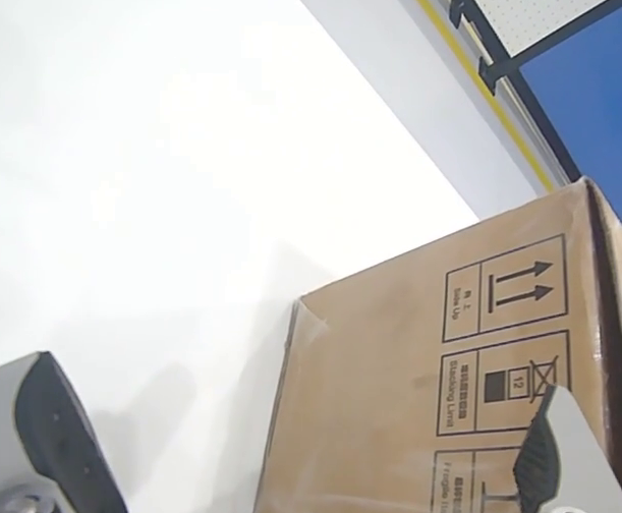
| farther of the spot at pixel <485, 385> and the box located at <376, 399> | box located at <376, 399> |
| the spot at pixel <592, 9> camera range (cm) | 215.4 |
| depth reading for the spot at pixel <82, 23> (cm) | 25.6 |
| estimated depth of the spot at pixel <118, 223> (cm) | 23.2 |
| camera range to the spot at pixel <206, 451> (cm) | 22.1 |
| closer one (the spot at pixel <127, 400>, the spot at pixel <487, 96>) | spot at pixel <127, 400> |
